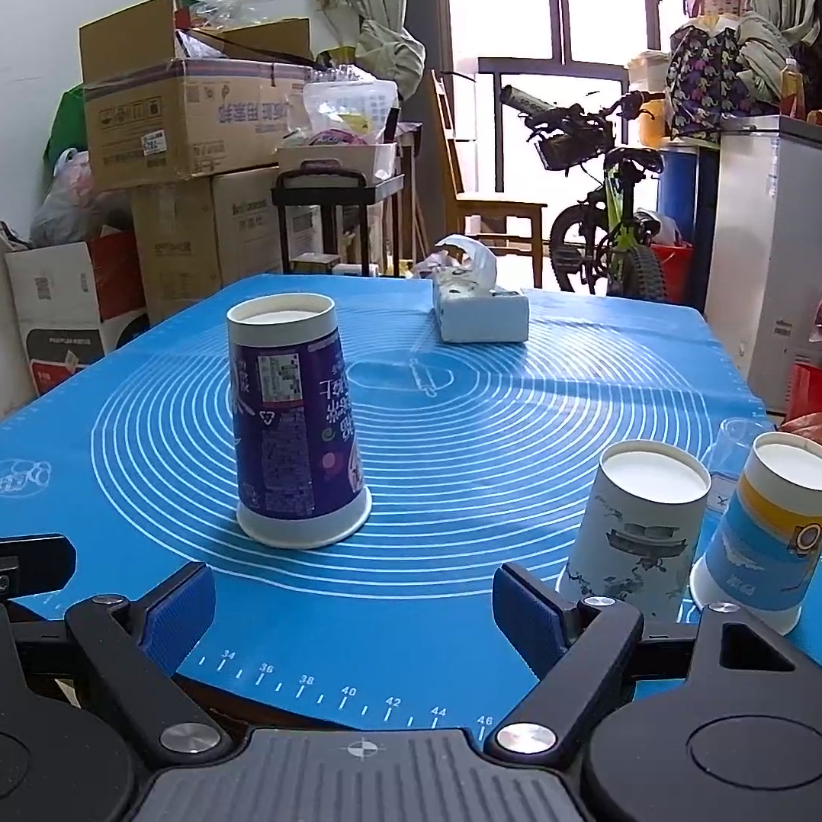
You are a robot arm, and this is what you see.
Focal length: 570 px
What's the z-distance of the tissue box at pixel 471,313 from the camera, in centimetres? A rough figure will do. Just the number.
55
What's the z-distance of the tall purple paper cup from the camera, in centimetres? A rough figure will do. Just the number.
30
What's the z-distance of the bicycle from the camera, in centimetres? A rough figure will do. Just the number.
140
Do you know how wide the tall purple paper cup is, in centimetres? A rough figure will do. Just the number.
6
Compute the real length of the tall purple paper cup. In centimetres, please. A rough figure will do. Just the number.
14
